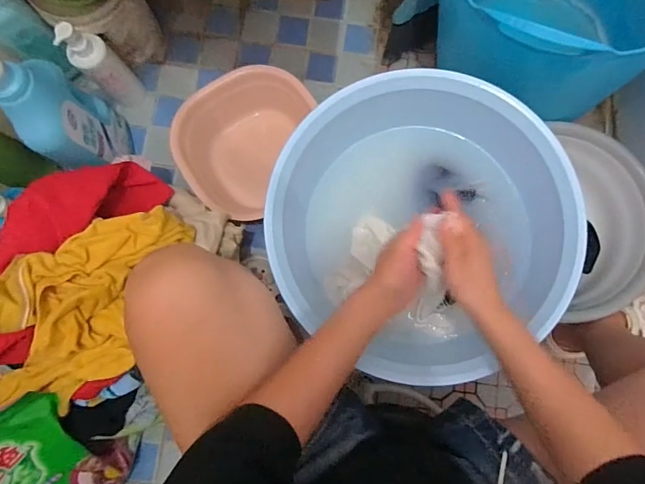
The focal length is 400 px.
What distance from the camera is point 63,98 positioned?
0.66 m

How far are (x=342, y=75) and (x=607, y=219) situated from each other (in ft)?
2.04

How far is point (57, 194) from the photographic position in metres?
0.62

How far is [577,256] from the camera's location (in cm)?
47.3

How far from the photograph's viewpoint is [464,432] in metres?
0.49

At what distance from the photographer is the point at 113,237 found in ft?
1.94

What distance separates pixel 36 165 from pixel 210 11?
480 mm

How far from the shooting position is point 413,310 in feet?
1.82

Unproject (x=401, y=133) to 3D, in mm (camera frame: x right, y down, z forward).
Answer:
(121, -165, 595)

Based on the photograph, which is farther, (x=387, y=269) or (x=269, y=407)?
(x=387, y=269)

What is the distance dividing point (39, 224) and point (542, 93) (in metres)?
0.83

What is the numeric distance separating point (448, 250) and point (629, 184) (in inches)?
19.73

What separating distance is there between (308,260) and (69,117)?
45.6 centimetres

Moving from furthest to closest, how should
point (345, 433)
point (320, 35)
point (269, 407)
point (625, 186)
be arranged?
point (320, 35) > point (625, 186) > point (345, 433) > point (269, 407)

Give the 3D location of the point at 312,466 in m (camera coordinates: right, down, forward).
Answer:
(-0.009, 0.239, 0.426)

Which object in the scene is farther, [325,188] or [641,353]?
[325,188]

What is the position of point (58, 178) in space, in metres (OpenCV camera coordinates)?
(-0.396, -0.096, 0.632)

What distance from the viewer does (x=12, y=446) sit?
0.59m

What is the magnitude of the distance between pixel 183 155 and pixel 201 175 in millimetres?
50

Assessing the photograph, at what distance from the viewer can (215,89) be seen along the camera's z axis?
775 mm

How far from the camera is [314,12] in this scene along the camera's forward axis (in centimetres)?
89.1

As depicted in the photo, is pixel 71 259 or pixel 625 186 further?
pixel 625 186

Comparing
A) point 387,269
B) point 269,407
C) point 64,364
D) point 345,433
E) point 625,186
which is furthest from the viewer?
point 625,186
